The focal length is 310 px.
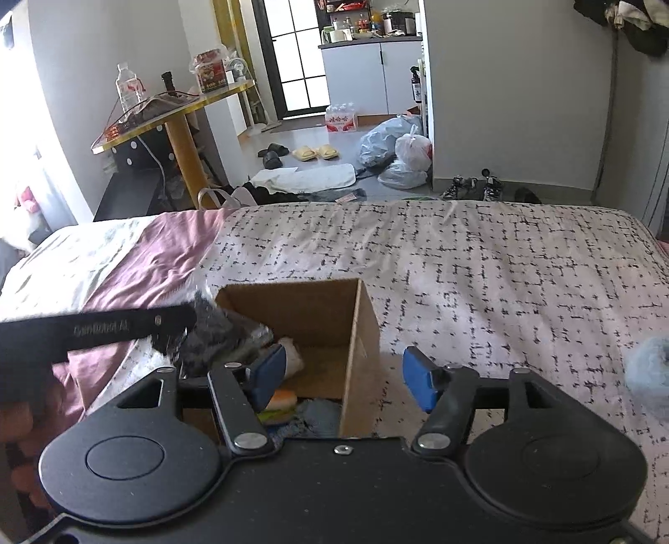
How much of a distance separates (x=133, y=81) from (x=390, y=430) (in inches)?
44.32

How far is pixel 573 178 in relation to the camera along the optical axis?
1.252 meters

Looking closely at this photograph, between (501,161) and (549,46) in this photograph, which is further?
(501,161)

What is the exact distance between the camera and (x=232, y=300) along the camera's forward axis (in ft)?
1.093

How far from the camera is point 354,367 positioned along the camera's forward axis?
22.1cm

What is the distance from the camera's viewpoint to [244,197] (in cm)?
117.3

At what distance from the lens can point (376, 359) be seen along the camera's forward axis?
291 millimetres

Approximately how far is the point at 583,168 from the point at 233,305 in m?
1.718

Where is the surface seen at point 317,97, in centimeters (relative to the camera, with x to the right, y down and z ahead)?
(-27.3, -182.8, 283.4)

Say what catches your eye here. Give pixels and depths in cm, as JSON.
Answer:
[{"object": "burger-shaped plush", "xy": [279, 408], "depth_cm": 26.1}]

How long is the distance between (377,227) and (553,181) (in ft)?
4.440

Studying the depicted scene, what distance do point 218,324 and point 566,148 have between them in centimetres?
166.6

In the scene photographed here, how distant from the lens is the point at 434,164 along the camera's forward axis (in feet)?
4.723

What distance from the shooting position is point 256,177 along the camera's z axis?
1.940 metres

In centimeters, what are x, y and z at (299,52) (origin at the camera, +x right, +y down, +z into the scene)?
(-44.3, -221.9, 251.0)

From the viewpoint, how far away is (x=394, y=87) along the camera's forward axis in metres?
2.216

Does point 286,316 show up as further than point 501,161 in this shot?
No

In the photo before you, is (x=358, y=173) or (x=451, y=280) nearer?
(x=451, y=280)
